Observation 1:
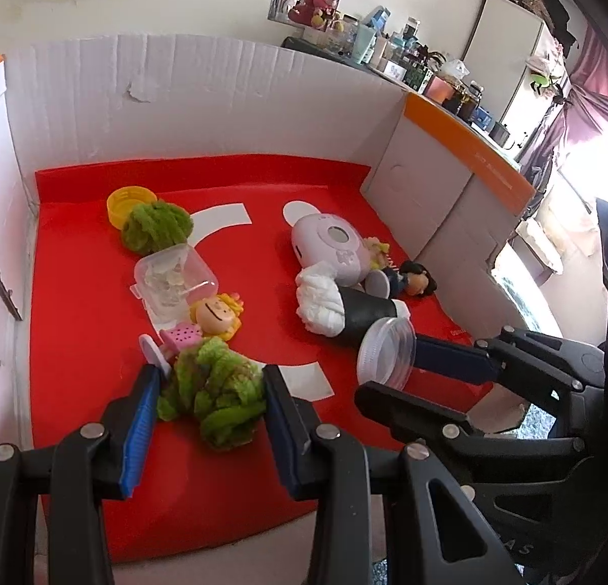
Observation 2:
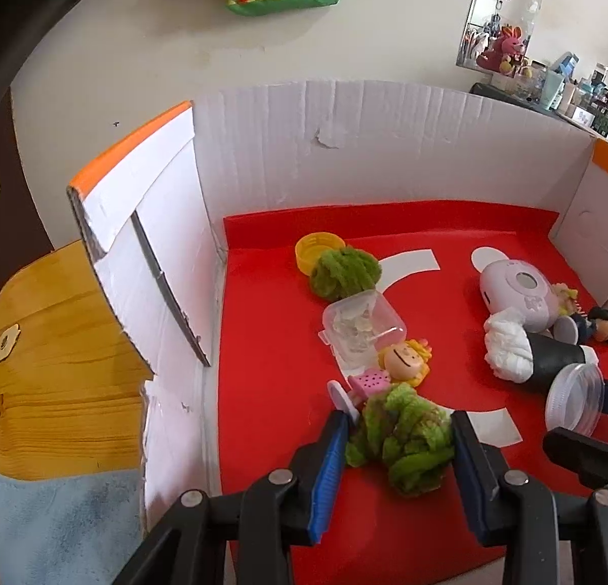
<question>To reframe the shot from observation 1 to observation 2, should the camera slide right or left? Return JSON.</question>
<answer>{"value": "left"}</answer>
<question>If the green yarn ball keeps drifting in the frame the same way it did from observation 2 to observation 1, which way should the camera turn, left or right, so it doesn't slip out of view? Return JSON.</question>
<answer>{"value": "left"}</answer>
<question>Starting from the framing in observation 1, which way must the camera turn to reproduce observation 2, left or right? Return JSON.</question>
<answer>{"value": "left"}</answer>
